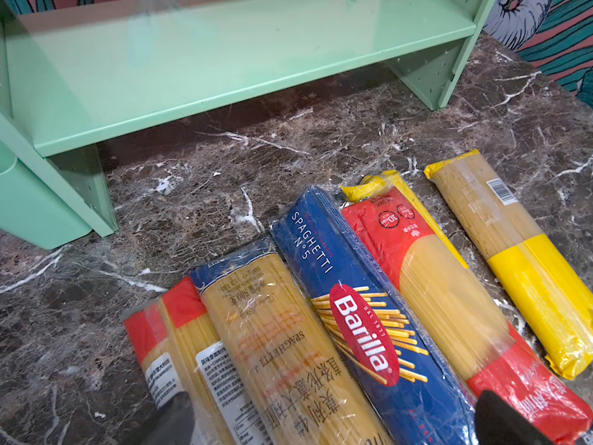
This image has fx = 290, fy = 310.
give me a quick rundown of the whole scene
Several packs of spaghetti lie side by side on a dark marbled surface, in clear, red, yellow and blue packaging. A mint-green shelf stands behind them, and a colourful patterned backdrop shows at the top.
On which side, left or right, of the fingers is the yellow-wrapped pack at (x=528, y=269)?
In the photo, the yellow-wrapped pack at (x=528, y=269) is found to the right of the gripper.
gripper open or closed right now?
The gripper looks open, with its dark fingertips spread apart at the bottom of the view.
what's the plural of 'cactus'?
Cacti or cactuses
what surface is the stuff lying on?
A dark brown marble-look surface with white veins
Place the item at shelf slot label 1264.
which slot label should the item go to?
Shelf slot 1264
